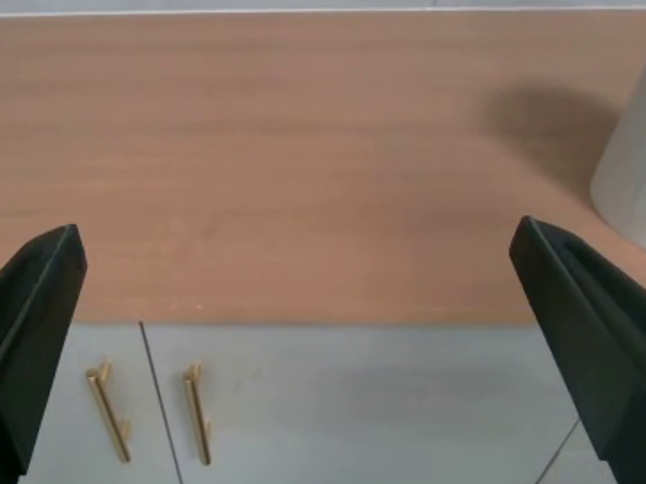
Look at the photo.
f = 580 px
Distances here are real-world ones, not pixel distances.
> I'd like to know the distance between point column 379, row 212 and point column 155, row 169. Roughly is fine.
approx. 213 millimetres
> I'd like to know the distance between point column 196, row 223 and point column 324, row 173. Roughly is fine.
approx. 134 millimetres
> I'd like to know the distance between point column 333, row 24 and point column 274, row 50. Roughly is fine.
approx. 121 millimetres
